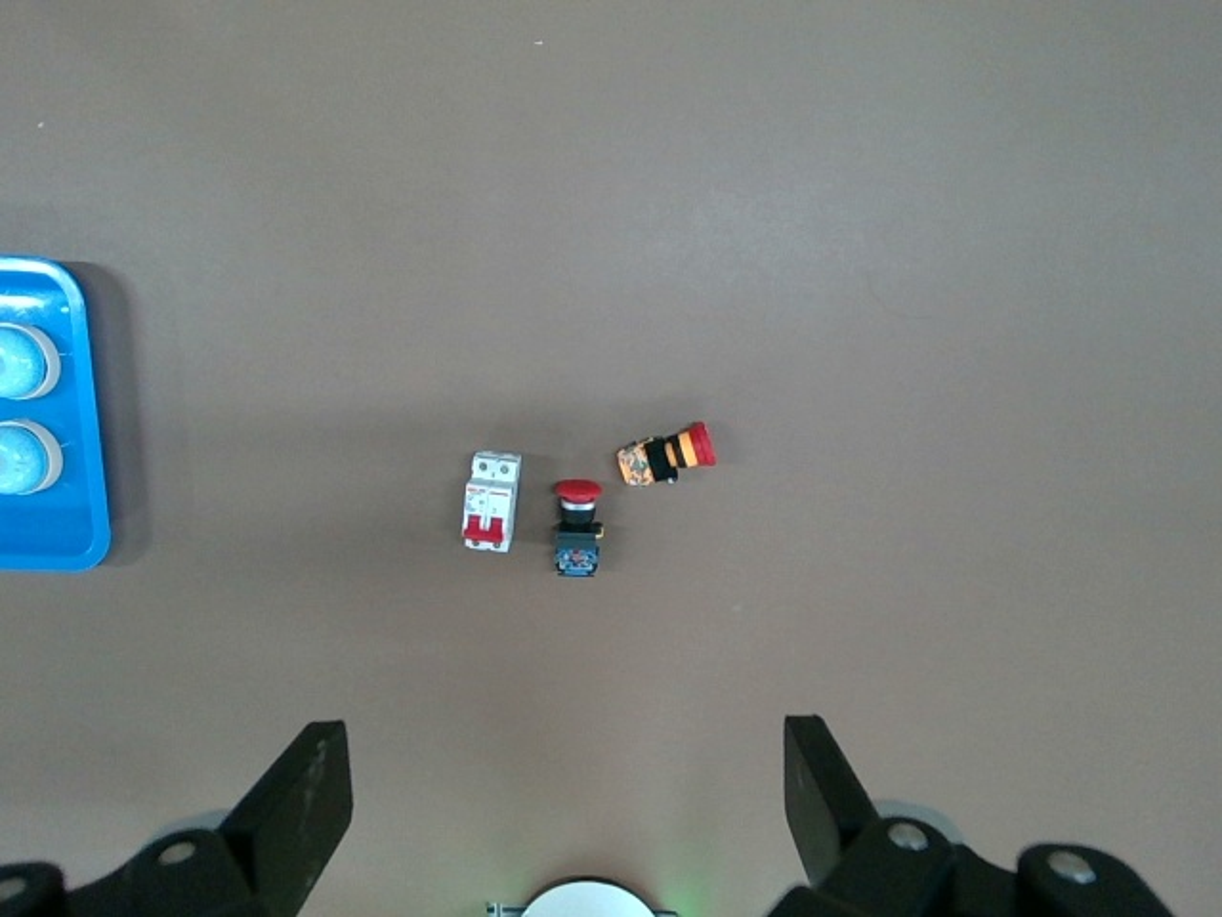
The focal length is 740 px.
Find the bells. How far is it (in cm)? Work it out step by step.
Position in the image: (21, 362)
Edge pixels: (30, 327), (30, 398)
Span in pixels = 398 − 327 = 71 px
True span ≈ 5.8 cm
Distance from the camera = focal length × true span / span in pixels = 740 × 5.8 / 71 = 60.5 cm
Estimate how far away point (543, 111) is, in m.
0.58
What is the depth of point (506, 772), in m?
0.70
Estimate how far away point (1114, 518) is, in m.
0.64
